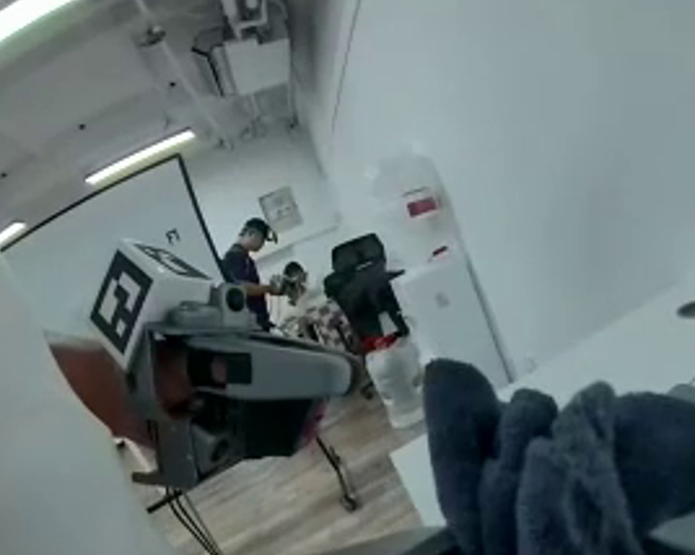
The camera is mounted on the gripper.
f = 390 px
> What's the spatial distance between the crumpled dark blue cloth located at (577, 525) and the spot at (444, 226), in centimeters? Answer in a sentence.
The distance of the crumpled dark blue cloth located at (577, 525) from the spot at (444, 226) is about 161.8 cm.
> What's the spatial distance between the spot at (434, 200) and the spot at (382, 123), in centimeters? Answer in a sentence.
The distance of the spot at (434, 200) from the spot at (382, 123) is about 69.3 cm.
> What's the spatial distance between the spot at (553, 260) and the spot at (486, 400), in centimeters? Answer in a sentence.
The distance of the spot at (553, 260) from the spot at (486, 400) is about 103.7 cm.
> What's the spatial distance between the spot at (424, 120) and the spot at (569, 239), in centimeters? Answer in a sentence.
The distance of the spot at (424, 120) from the spot at (569, 239) is about 89.6 cm.
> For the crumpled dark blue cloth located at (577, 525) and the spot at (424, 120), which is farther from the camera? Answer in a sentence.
Comparing the crumpled dark blue cloth located at (577, 525) with the spot at (424, 120), the object at greater depth is the spot at (424, 120).
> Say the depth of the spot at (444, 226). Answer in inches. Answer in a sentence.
From the viewpoint of this photo, the spot at (444, 226) is 63.6 in away.
